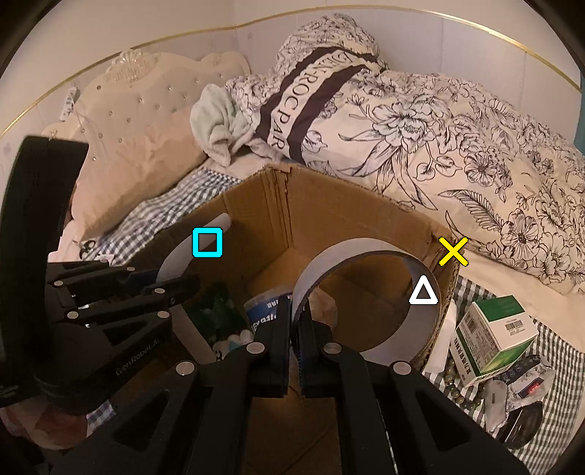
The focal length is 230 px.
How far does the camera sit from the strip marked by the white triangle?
13.1 cm
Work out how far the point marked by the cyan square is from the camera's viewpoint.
19.1 cm
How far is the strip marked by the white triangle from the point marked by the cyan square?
17.6 cm
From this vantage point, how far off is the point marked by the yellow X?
15.4 cm
